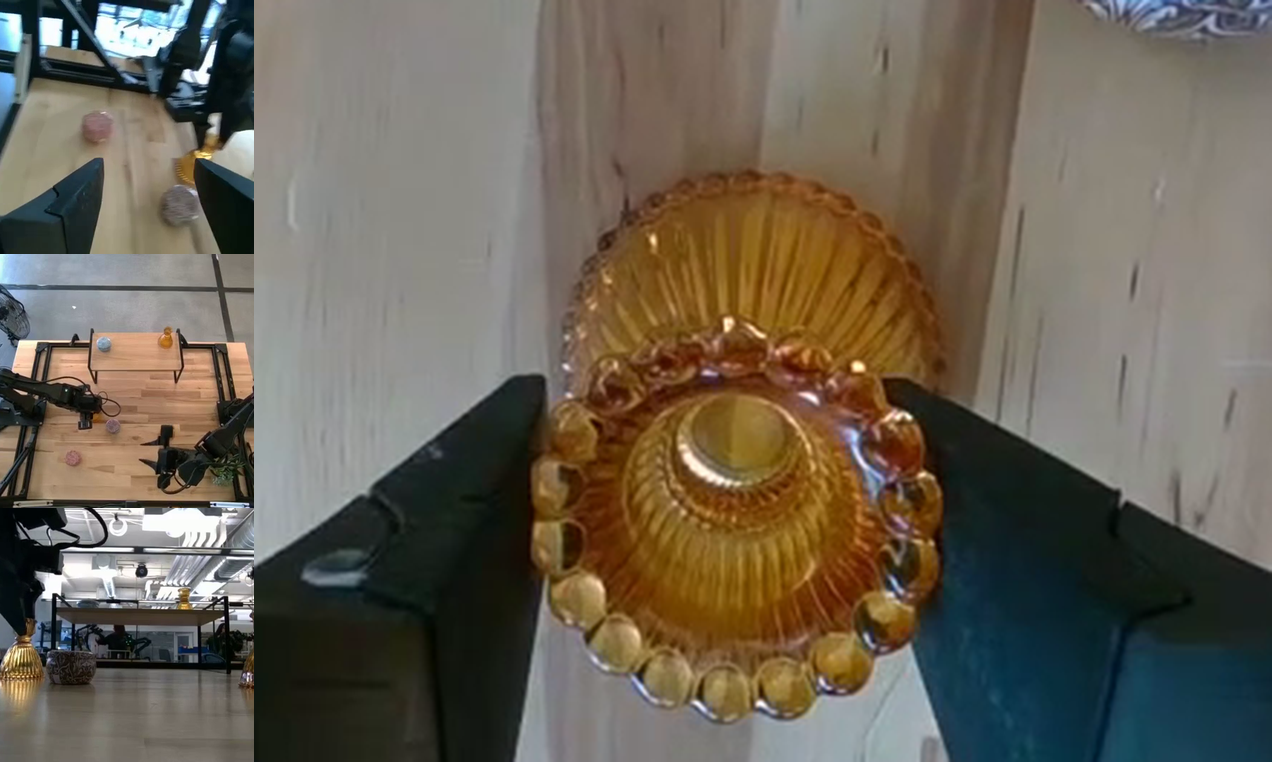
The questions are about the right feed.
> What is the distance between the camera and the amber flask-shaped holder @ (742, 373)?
9.1 centimeters
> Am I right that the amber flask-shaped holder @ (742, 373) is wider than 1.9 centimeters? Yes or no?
yes
